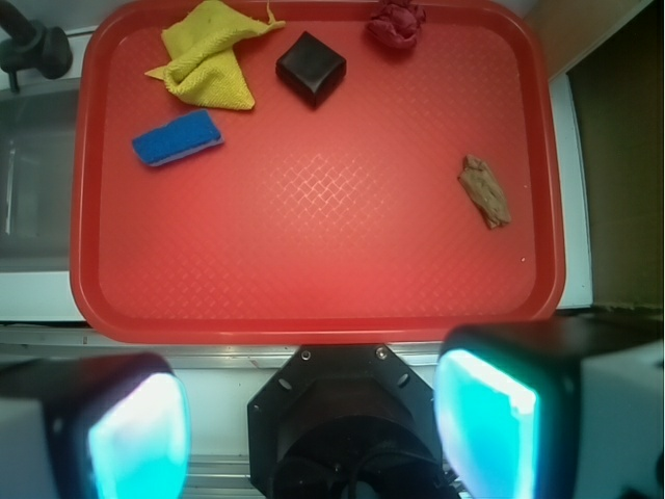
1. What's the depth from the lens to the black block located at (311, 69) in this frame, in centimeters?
About 26.9 cm
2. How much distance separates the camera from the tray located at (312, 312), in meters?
About 0.277 m
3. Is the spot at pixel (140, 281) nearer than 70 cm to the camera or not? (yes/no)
Yes
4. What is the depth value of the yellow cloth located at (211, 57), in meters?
About 0.263 m
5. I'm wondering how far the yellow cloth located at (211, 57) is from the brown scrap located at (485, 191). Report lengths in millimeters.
About 246 mm
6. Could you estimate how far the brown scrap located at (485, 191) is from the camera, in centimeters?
About 27.7 cm
